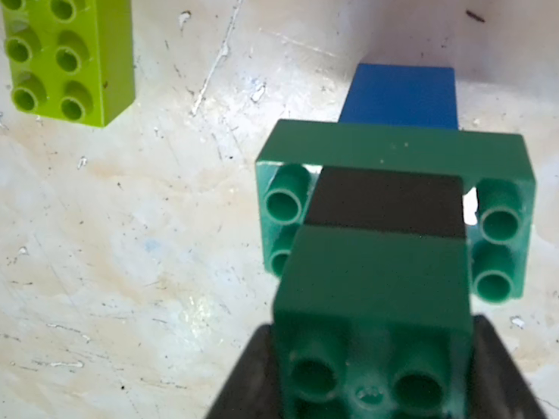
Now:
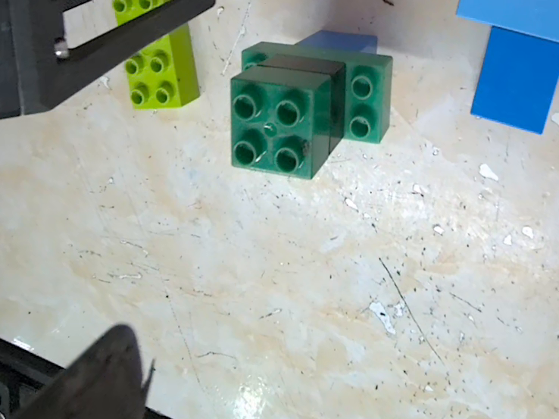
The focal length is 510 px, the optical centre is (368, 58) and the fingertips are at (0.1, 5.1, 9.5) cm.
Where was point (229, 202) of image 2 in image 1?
[209, 281]
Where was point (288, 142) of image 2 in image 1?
out of view
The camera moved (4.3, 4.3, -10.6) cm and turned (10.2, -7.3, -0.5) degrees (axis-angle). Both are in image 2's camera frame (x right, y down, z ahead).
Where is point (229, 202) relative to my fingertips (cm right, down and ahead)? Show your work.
Match in image 1: (209, 281)
Lens distortion: small
With the camera's turn undone = (209, 281) rotated by (-10.2, 7.3, 0.5) degrees = (264, 388)
Shift in y = 388 - 202 = 186 px
Pixels from centre = 388 - 58 = 330 px
Depth = (focal length * move down - pixels from centre * move ahead) / shift = (510 * 4.3 - 330 * (-10.6)) / 186 = (2193 - (-3498)) / 186 = 5691 / 186 = 30.6 cm
Right of the camera ~ -8.3 cm
Down from the camera ~ 8.1 cm
Offset = (right, down, depth) - fingertips = (-8.3, 8.1, 30.6) - (0.1, 5.1, 9.5) = (-8.4, 3.0, 21.1) cm
Is that point where the fingertips would close? no
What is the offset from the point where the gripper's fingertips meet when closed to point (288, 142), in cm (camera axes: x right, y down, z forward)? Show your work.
Match in image 1: out of view, so can't triangulate
Depth ~ 17.8 cm
Right of the camera ~ -2.8 cm
Down from the camera ~ 2.7 cm
Offset = (right, down, depth) - fingertips = (-2.8, 2.7, 17.8) - (0.1, 5.1, 9.5) = (-2.9, -2.4, 8.3) cm
Is that point where the fingertips would close? no
